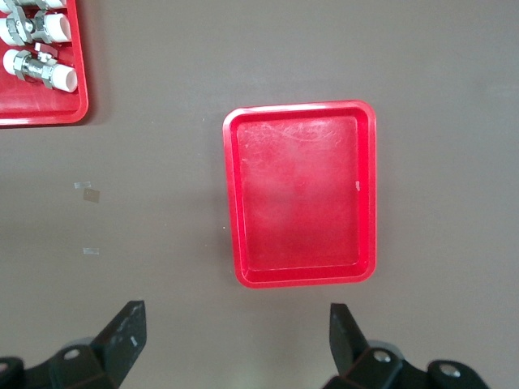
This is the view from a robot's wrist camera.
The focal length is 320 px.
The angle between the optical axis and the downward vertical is 10°.
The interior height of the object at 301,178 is 2.5 cm.
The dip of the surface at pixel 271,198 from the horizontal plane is 0°.
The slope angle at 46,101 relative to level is 1°.
